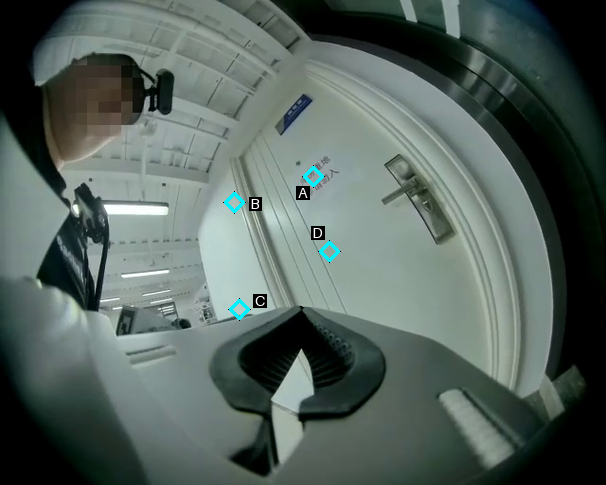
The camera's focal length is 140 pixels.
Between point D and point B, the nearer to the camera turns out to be point D.
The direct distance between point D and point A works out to 36.2 centimetres.
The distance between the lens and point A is 65.6 centimetres.
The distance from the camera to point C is 106.6 centimetres.
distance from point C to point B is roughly 87.4 centimetres
